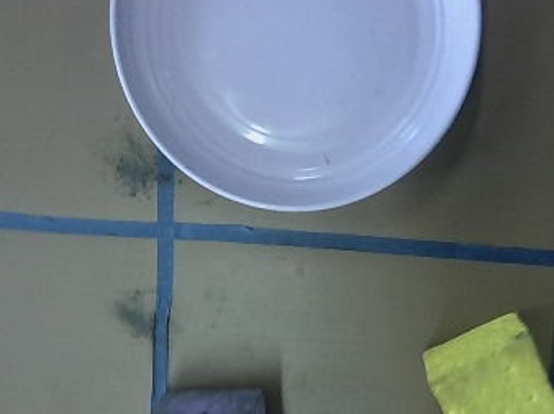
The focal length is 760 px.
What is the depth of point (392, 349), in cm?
45.8
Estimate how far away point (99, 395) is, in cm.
47.6
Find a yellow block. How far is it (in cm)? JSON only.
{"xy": [487, 377], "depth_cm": 39.7}
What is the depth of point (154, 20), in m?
0.425
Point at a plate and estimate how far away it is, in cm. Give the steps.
Location: (297, 15)
Endpoints: (112, 44), (479, 44)
Size in pixels = 479 - 112 = 367 px
Real size ~ 19.8 cm
Depth = focal length * real size / size in pixels = 760 * 19.8 / 367 = 41.0 cm
